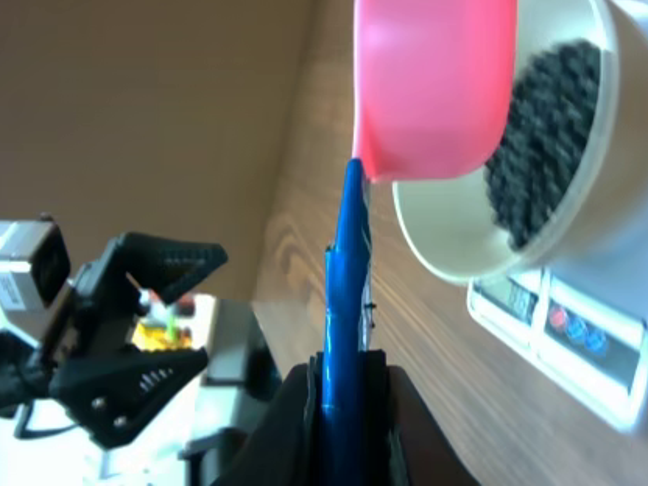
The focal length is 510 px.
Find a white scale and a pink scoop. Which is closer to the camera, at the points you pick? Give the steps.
White scale: at (591, 313), depth ≈ 27.6 cm
Pink scoop: at (435, 21), depth ≈ 10.3 cm
Depths: 10.3 < 27.6
Closer to the camera: pink scoop
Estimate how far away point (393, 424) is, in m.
0.069
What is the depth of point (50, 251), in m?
0.310
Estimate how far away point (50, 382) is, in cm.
27.9
